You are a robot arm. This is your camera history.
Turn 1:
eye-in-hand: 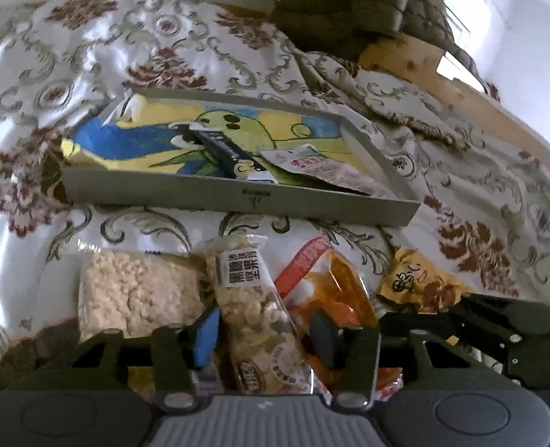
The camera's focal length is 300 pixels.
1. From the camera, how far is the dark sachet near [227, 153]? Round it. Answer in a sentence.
The dark sachet near [227, 153] has a depth from the camera of 32 cm.
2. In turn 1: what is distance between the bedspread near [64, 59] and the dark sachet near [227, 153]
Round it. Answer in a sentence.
Between the bedspread near [64, 59] and the dark sachet near [227, 153], the distance is 35 cm.
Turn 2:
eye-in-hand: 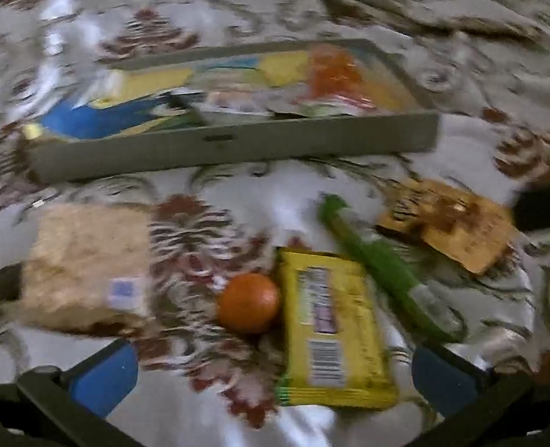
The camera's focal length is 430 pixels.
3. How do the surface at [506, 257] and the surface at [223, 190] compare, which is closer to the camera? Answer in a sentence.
In the comparison between the surface at [506, 257] and the surface at [223, 190], the closer to the camera is the surface at [506, 257].
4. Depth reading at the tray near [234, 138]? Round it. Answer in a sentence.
The distance between the lens and the tray near [234, 138] is 33 cm.
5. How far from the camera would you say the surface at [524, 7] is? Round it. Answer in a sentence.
The estimated depth of the surface at [524, 7] from the camera is 50 cm.
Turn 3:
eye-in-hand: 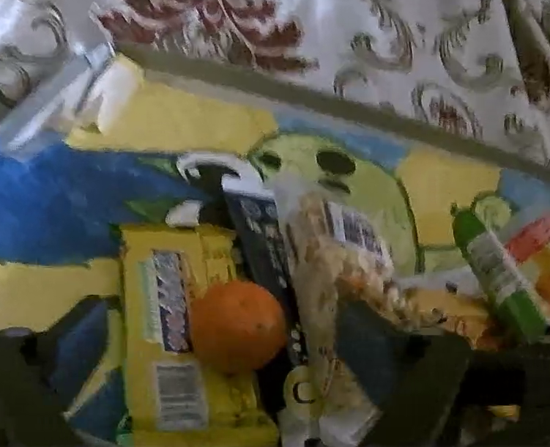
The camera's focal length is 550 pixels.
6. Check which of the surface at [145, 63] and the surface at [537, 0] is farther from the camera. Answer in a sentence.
Comparing the surface at [145, 63] with the surface at [537, 0], the object at greater depth is the surface at [537, 0].
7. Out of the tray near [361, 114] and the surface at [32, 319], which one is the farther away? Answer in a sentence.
In this photo, of the tray near [361, 114] and the surface at [32, 319], the more distant one is the tray near [361, 114].
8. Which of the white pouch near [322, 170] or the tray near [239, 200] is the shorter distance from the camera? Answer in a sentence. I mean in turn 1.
The white pouch near [322, 170] and the tray near [239, 200] differ in depth, and the closer of them is the tray.
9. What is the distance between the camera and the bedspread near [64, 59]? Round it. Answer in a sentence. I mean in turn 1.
From the lens, the bedspread near [64, 59] is about 33 cm away.
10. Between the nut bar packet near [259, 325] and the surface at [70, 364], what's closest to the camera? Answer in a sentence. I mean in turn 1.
Between the nut bar packet near [259, 325] and the surface at [70, 364], the one closer to the camera is the surface at [70, 364].
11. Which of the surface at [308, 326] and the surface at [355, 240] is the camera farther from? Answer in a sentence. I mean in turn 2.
Between the surface at [308, 326] and the surface at [355, 240], the object deeper in the scene is the surface at [355, 240].
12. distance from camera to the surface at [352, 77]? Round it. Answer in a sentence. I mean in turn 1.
Measured from the camera, the surface at [352, 77] is 61 cm away.
